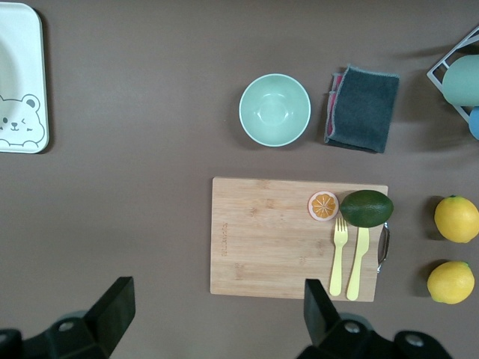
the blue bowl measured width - 0.119 metres
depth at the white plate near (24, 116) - 0.552 metres
